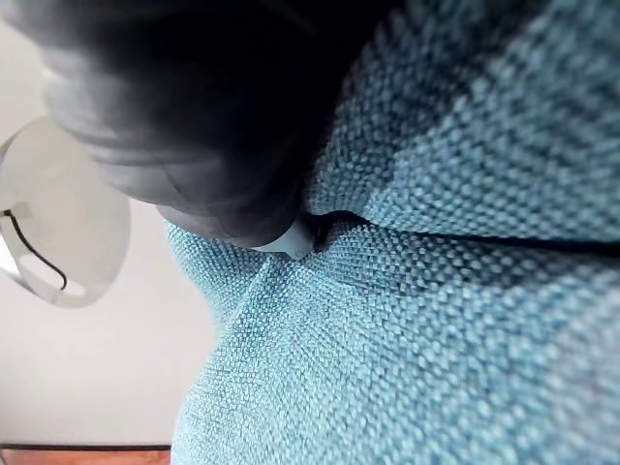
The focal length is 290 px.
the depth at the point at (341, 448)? It's roughly 7 centimetres from the lens.
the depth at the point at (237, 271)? It's roughly 11 centimetres from the lens.
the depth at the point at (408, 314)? It's roughly 7 centimetres from the lens.
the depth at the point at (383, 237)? It's roughly 7 centimetres from the lens.
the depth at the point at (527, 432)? It's roughly 5 centimetres from the lens.
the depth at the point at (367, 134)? It's roughly 6 centimetres from the lens.
